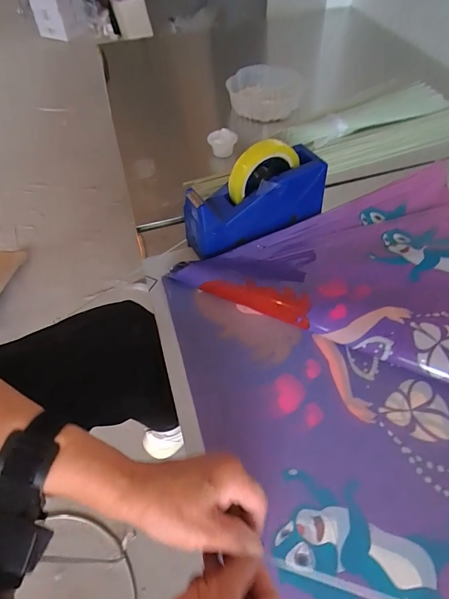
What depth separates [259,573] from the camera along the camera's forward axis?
27.4cm

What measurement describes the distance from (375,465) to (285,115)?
0.645 m

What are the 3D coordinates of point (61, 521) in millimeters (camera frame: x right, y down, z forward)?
(-323, 442, 721)

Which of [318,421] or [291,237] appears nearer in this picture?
[318,421]

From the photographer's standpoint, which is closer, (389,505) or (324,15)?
(389,505)

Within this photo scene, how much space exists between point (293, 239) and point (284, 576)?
1.254 ft

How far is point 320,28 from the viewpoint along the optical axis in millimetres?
1103

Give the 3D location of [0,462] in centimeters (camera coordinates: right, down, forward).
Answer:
(-15.0, 10.9, 24.3)

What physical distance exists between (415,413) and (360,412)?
5.6cm

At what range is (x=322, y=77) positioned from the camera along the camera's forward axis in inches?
52.35

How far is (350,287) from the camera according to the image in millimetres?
442

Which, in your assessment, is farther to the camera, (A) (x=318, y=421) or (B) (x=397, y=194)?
(B) (x=397, y=194)

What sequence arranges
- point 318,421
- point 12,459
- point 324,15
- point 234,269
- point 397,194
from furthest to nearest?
point 324,15 > point 397,194 > point 234,269 > point 318,421 > point 12,459

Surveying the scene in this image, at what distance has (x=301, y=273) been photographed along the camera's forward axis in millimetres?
477

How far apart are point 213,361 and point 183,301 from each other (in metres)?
0.091

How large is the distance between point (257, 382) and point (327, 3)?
1.186 meters

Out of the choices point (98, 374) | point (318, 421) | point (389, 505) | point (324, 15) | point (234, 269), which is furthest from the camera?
point (324, 15)

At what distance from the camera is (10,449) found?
24.2 cm

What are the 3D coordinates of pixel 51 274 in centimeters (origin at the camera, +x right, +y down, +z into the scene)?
(-58.2, -8.4, 121.7)

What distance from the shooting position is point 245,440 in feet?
1.239

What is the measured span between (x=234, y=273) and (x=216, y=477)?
26.5 cm

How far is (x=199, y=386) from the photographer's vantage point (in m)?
0.419

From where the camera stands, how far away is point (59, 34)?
7.195 feet
